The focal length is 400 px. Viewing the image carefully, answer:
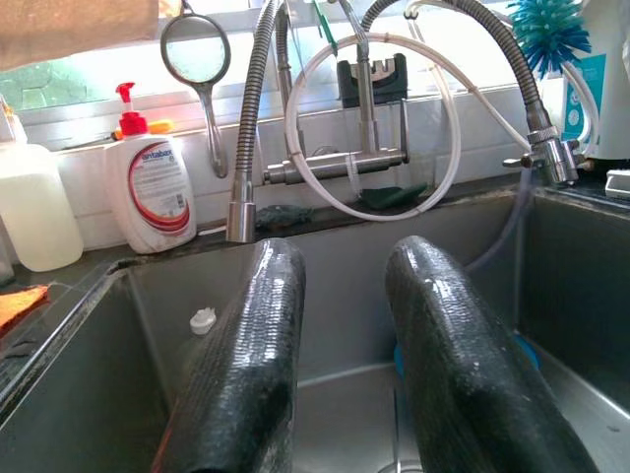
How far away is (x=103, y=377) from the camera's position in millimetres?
347

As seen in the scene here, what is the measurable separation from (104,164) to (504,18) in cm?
44.2

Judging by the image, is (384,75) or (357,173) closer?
(357,173)

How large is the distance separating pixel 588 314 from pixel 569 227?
0.103 metres

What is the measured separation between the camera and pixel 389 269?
0.098m

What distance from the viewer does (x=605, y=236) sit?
0.408 meters

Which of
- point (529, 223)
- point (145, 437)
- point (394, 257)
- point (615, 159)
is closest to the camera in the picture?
point (394, 257)

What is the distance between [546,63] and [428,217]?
212mm

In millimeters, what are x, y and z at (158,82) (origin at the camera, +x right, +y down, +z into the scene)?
(-228, -218, 554)

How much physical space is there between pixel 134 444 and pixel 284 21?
46.2 cm

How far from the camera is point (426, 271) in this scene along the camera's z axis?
79mm

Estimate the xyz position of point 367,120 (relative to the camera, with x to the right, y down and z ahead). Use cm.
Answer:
(6.0, -14.1, 48.4)

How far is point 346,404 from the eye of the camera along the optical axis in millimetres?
496

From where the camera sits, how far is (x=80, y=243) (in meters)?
0.481

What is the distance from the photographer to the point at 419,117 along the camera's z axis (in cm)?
52.6

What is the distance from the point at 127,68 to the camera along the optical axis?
547mm

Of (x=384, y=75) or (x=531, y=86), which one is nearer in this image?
(x=531, y=86)

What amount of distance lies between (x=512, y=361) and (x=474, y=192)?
510mm

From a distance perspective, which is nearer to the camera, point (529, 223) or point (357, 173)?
point (357, 173)

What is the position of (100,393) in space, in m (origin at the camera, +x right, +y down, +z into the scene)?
(-0.189, 0.138, 0.336)

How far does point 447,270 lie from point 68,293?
0.413 meters

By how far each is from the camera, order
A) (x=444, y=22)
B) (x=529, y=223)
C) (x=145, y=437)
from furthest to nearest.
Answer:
(x=444, y=22) → (x=529, y=223) → (x=145, y=437)

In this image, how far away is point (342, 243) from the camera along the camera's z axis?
492 millimetres
